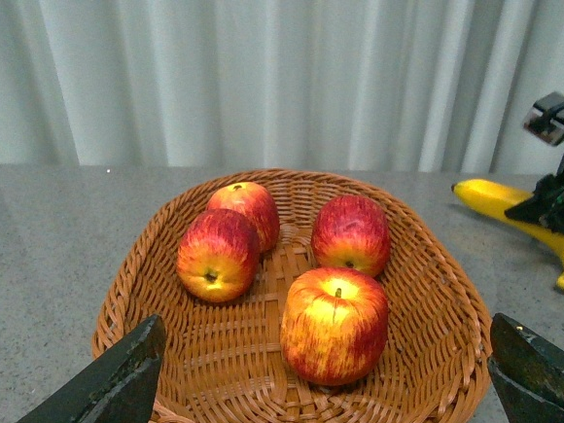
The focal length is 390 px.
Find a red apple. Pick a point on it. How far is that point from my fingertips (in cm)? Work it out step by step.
Where the fingertips would meet: pixel (320, 321), depth ≈ 10.2 cm
Red apple: pixel (350, 237), depth ≈ 31.5 cm
Forward = object depth − fingertip depth = 31.5 − 10.2 = 21.3 cm
Right of the fingertips ≈ 4.3 cm
Down from the fingertips ≈ -2.3 cm
Straight-line distance = √(forward² + right² + down²) = √(21.3² + 4.3² + (-2.3)²) = 21.9 cm
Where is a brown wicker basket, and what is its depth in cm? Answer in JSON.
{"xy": [231, 405], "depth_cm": 23.9}
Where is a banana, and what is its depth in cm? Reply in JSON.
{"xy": [488, 198], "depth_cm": 45.3}
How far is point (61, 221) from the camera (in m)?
0.476
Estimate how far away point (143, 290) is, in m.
0.273
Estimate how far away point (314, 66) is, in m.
0.600
